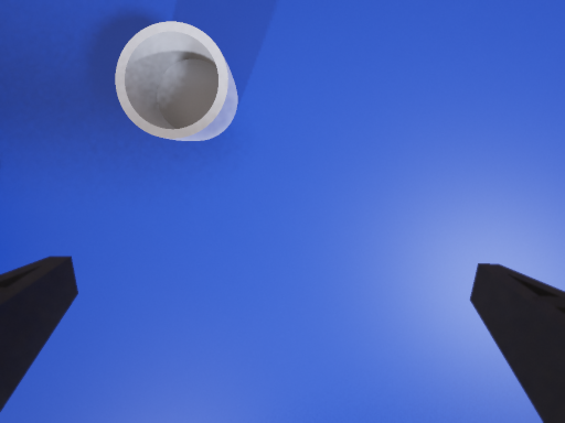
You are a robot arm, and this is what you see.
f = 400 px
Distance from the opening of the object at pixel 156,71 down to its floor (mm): 31
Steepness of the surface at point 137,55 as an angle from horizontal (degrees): 87
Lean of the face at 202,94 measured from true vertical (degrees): 90
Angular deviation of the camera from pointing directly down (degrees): 6
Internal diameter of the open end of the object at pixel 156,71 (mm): 38
